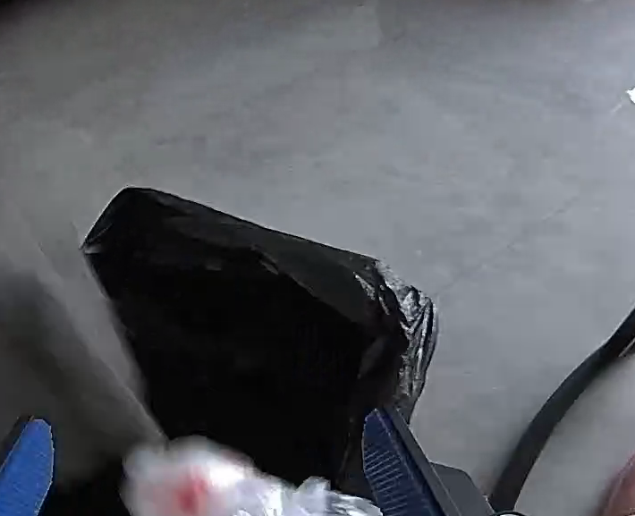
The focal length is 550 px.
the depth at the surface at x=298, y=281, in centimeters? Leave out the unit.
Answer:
42.2
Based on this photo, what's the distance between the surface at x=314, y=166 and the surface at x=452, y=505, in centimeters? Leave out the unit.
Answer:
76.0
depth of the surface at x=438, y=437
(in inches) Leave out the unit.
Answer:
22.9
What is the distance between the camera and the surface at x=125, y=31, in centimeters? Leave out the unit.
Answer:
108.1
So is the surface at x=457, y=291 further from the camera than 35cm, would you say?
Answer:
Yes
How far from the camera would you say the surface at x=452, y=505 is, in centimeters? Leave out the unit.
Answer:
8.2
